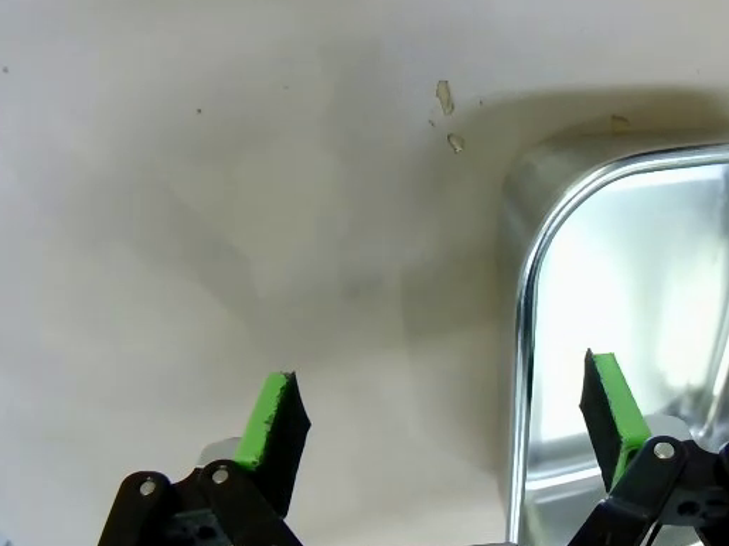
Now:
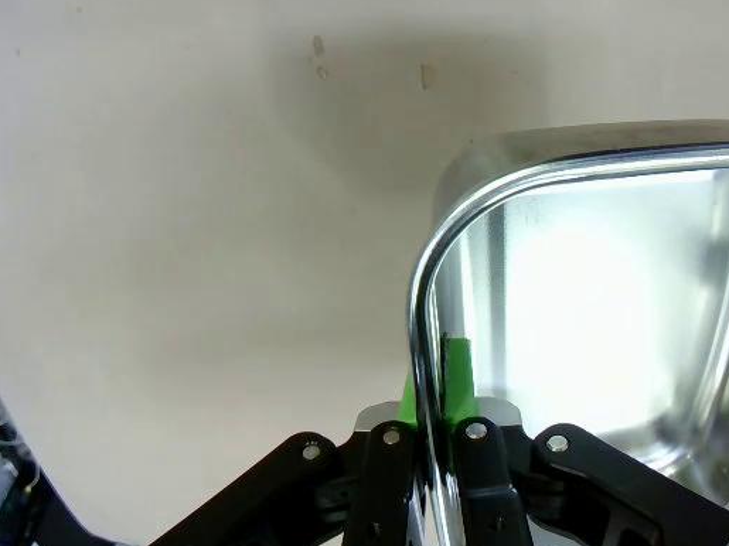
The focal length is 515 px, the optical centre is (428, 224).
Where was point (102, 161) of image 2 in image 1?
[92, 312]
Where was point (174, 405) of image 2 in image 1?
out of view
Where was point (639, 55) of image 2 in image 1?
out of view
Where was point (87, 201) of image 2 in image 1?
[82, 366]
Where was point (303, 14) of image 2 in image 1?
[415, 42]
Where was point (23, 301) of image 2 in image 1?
[29, 477]
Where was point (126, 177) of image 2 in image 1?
[135, 333]
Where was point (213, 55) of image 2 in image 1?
[252, 129]
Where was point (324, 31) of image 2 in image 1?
[456, 71]
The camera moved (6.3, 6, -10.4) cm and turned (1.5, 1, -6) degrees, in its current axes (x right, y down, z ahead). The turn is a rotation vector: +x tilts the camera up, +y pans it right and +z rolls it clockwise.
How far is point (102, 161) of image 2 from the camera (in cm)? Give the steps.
Match in image 1: (92, 312)
Lens distortion: too large to triangulate
Depth ≈ 25.9 cm
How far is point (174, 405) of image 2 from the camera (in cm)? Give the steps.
Match in image 1: out of view, so can't triangulate
Depth ≈ 32.8 cm
